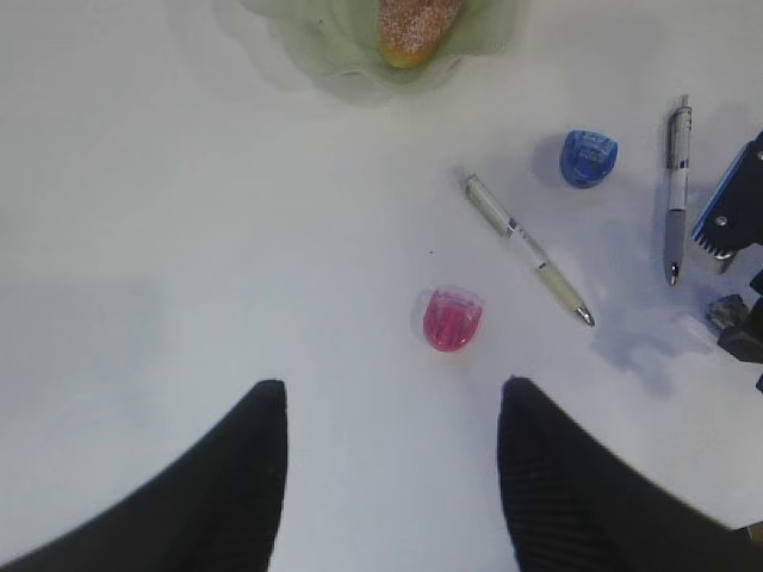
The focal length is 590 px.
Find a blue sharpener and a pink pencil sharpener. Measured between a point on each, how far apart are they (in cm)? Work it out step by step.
Blue sharpener: pixel (587, 159), depth: about 43.0 cm
Pink pencil sharpener: pixel (452, 319), depth: about 40.9 cm
Difference in the image plane: about 15.3 cm
Depth difference = 43.0 - 40.9 = 2.1 cm
Straight-line distance = sqrt(difference in the image plane^2 + depth difference^2) = sqrt(15.3^2 + 2.1^2) = 15.4 cm
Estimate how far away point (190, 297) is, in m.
0.43
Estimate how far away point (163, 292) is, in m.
0.43
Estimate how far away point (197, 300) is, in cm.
42.8
